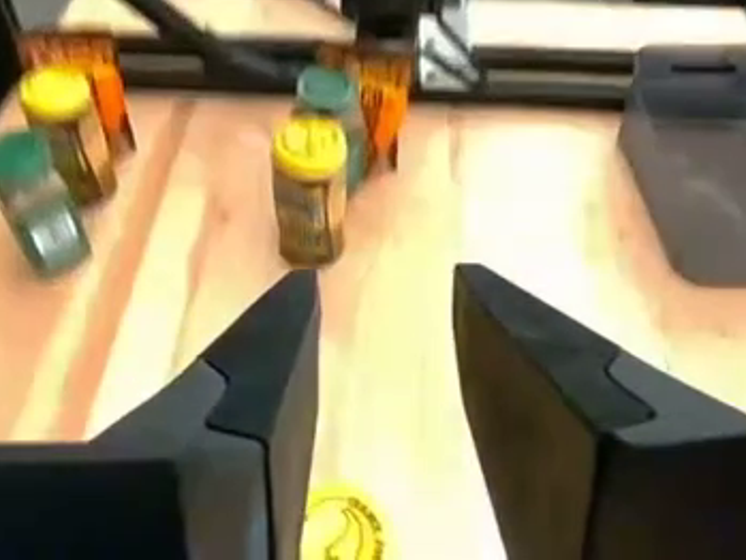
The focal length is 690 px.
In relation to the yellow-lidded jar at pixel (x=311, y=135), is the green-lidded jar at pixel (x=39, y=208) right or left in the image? Left
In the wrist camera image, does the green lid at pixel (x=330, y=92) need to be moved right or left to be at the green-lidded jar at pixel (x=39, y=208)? Left
